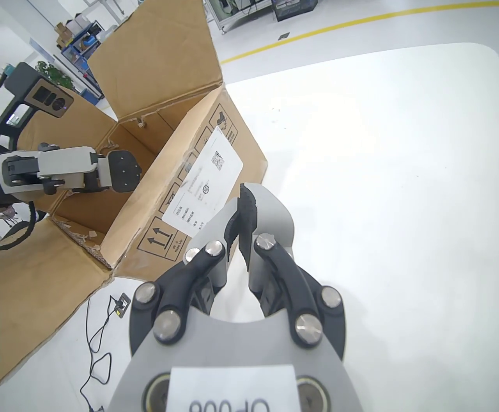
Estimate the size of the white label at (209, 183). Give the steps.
Actual size ≈ 12.3 cm
Opposite edges: (181, 231), (231, 146)
Apparent size = √((231 - 181)² + (231 - 146)²) = 99 px
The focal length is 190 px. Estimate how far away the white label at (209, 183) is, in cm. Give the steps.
Distance from the camera = focal length · actual size / apparent size = 190 · 12.3 / 99 = 23.6 cm
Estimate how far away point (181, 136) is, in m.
0.215
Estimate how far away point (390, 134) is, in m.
0.264
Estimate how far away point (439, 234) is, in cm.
18.4
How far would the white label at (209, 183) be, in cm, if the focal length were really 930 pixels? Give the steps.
Distance from the camera = focal length · actual size / apparent size = 930 · 12.3 / 99 = 115.5 cm
